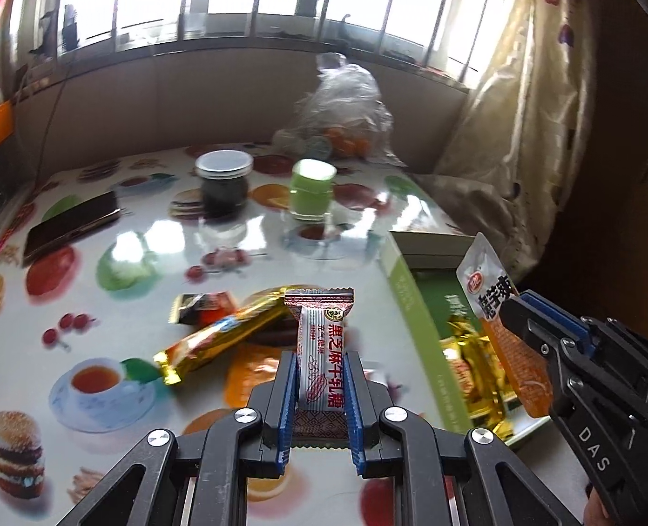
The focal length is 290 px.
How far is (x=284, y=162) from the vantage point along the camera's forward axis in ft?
1.563

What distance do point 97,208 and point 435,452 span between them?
43.6 cm

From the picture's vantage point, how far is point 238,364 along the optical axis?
0.201 meters

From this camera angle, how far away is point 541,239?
22.66 inches

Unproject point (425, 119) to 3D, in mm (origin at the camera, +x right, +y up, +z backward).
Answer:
(265, 382, -655)

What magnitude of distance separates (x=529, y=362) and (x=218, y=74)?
61.9 centimetres

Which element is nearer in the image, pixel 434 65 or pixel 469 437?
pixel 469 437

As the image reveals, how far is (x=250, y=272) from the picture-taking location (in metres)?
0.280

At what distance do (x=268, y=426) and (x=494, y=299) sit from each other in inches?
5.72

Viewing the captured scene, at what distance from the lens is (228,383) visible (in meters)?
0.189

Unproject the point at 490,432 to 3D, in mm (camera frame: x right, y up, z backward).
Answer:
(49, -47, -62)

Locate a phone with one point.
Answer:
[72,226]

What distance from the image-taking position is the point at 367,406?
0.079m

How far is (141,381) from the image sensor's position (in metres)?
0.177

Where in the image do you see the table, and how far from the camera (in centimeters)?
(142, 263), 26.1 centimeters

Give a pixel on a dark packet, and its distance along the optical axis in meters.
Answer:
(202, 305), 0.215 meters

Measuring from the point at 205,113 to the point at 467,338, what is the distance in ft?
1.892

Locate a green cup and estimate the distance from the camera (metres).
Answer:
[311, 189], 0.329 metres

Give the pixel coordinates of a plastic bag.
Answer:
(341, 115)

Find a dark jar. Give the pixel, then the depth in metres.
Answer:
(224, 183), 0.324 metres

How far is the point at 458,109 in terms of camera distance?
656 millimetres

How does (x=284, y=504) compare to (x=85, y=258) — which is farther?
(x=85, y=258)
